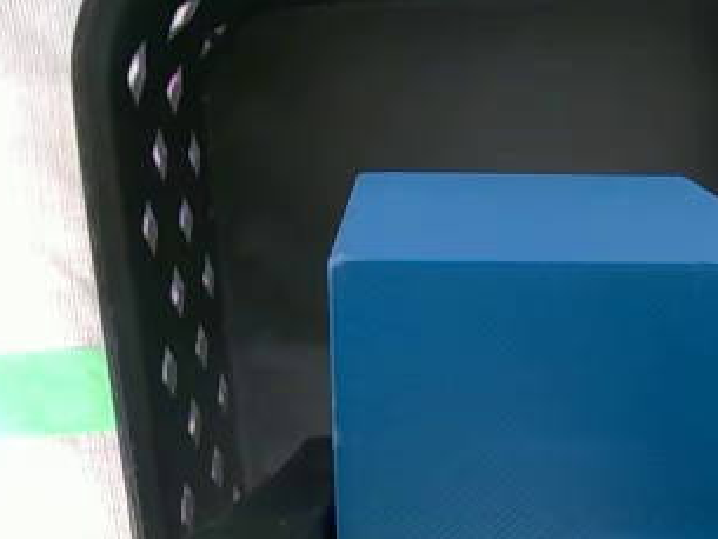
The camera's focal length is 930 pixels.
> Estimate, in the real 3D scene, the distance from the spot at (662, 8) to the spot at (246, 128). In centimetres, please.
Around 8.9 cm, point to point.
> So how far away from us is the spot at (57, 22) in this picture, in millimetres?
The camera is 193 mm from the spot at (57, 22).
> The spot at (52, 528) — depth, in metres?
That's 0.205 m.
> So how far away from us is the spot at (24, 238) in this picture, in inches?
The depth is 7.8 in.
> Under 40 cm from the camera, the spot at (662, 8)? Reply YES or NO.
YES
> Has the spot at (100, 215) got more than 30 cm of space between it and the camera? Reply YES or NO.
NO
